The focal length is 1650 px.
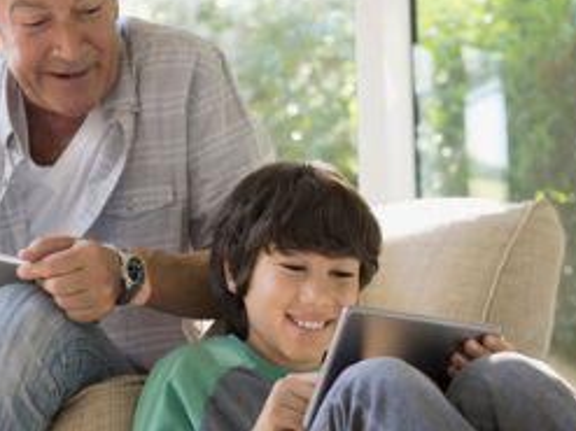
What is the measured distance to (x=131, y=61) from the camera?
224 cm

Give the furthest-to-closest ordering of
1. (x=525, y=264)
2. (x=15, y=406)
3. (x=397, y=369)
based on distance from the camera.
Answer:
1. (x=525, y=264)
2. (x=15, y=406)
3. (x=397, y=369)

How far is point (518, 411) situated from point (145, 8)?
280 cm

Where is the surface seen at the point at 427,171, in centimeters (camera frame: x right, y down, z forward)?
(33, -10, 393)

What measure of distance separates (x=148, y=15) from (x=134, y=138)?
6.42ft

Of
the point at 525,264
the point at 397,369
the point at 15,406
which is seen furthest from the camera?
the point at 525,264

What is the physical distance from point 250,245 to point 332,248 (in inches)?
3.6

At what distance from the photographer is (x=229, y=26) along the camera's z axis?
407 centimetres

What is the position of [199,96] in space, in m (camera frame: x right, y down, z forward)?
(-0.12, -0.16, 2.21)

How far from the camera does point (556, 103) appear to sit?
3.77 meters

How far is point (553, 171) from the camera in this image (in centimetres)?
374

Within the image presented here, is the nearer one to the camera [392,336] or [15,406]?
[392,336]

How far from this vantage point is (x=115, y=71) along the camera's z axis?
2.22 meters

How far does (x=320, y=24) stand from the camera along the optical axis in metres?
4.06

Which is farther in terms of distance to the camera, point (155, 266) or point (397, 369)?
point (155, 266)

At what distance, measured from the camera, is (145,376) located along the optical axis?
6.47 feet

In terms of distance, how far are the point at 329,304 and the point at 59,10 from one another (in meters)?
0.63

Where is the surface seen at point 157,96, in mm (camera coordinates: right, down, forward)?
(-173, -157, 2199)

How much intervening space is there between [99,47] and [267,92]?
1.87 meters

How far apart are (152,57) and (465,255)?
495 mm

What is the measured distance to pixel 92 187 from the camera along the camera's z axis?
2174 mm

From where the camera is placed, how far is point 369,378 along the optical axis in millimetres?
1381

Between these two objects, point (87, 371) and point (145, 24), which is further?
point (145, 24)
